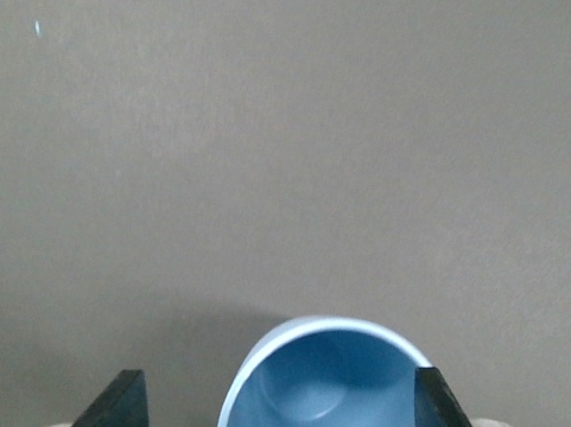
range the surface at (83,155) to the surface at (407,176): 18.3 cm
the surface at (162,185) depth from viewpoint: 25.9 cm
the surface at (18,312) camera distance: 24.5 cm
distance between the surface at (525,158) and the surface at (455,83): 6.3 cm
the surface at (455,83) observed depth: 27.9 cm
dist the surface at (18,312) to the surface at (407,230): 21.5 cm
